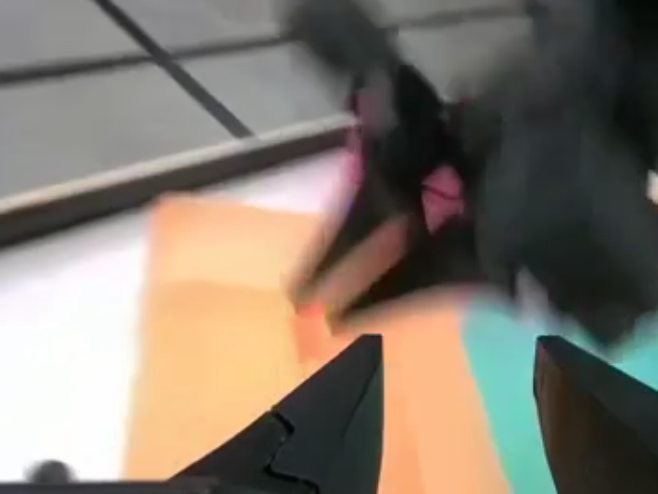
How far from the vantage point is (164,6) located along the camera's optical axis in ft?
7.80

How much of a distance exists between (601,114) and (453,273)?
7.6 cm

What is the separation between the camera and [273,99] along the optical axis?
215.7 centimetres

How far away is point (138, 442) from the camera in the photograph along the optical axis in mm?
334

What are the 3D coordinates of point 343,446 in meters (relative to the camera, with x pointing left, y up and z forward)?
(-0.002, -0.022, 0.068)

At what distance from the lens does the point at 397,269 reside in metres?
0.23

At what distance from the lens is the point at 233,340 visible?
397 millimetres

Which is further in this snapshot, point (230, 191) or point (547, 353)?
point (230, 191)

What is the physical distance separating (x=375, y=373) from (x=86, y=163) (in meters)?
1.72

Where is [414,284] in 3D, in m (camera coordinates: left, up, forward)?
(-0.033, -0.014, 0.230)

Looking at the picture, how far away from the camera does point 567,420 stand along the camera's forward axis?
8.4 cm

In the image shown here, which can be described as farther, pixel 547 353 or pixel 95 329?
pixel 95 329

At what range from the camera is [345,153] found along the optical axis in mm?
586

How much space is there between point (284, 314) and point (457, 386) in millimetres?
133

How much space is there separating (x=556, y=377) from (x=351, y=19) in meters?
0.12

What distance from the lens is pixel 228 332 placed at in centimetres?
40.1

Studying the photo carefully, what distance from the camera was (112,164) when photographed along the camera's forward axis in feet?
5.55

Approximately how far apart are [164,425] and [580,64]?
11.06 inches

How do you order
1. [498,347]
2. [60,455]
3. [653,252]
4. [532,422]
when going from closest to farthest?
1. [653,252]
2. [60,455]
3. [532,422]
4. [498,347]

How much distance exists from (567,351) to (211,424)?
29.2cm

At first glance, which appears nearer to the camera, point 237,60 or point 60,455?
point 60,455

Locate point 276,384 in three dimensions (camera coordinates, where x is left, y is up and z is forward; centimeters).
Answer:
(3.1, -8.6, 38.3)

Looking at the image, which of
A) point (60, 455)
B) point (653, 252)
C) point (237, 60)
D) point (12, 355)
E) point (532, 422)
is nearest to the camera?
point (653, 252)
